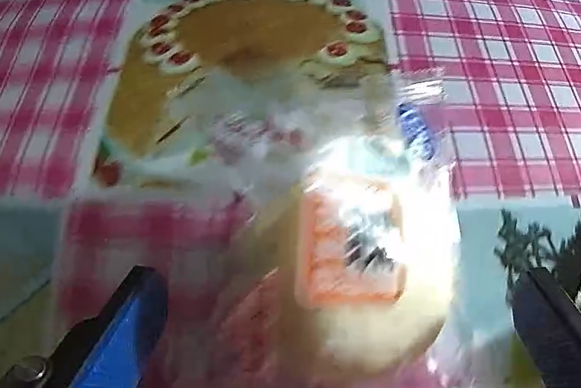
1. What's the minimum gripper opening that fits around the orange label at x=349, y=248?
about 2 centimetres
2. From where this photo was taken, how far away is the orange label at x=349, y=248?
about 10 centimetres
